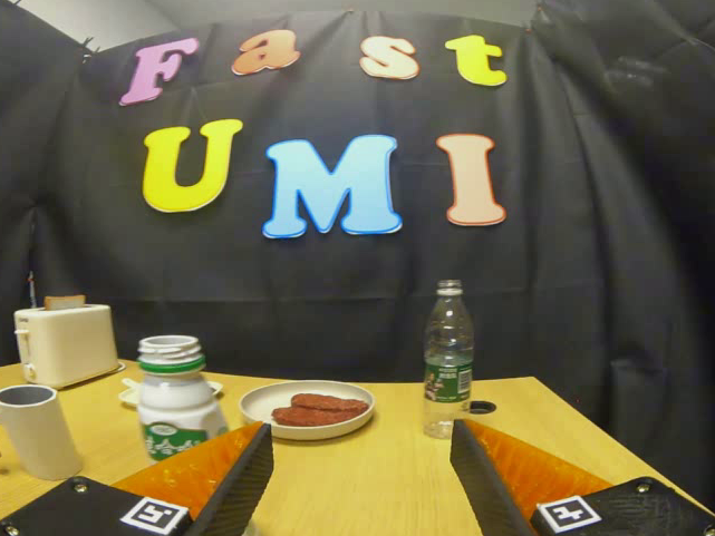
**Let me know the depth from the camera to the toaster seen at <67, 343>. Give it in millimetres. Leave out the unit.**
532

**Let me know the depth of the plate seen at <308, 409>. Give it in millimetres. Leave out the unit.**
487

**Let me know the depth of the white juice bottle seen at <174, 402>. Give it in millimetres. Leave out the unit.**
163

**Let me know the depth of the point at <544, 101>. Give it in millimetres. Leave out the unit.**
875

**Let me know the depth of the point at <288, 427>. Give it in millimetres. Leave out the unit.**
397

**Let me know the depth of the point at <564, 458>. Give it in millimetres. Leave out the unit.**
296

